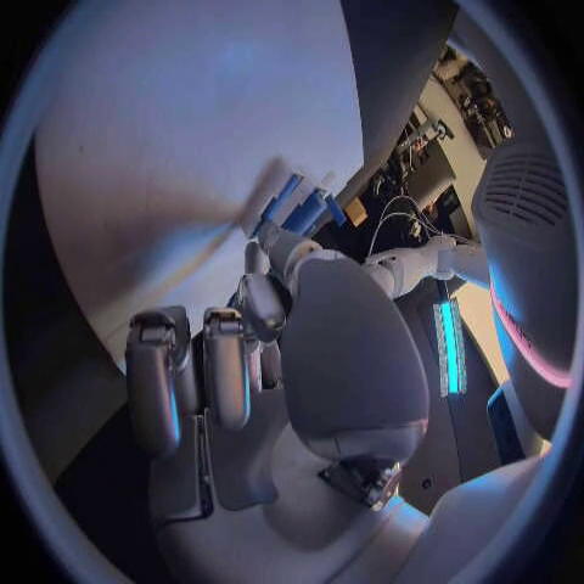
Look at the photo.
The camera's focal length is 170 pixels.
Does the gap between the lens and the surface at 394,254 exceed 21 cm? Write 1 for yes and 0 for no.
1
Which one is more distant from the lens: the surface at 240,162 or the point at 158,159?
surface at 240,162
Pick the farther one: the surface at 231,212 or the surface at 237,146.
surface at 231,212
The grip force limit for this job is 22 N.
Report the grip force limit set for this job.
The grip force limit is 22 N.
Give me the range from the camera to the surface at 225,278. Measure in cm. Just the number.
19.6
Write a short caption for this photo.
A robot's metallic hand reaches toward blue objects at the edge of a pale table.
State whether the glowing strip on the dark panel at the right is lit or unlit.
Lit
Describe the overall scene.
A fisheye wrist camera looks along a grey robotic hand toward some blue objects near the edge of a large pale surface. To the right are pale robot body parts, a glowing cyan strip and a pinkish light. The background is dim and cluttered, with white cables and assorted equipment.
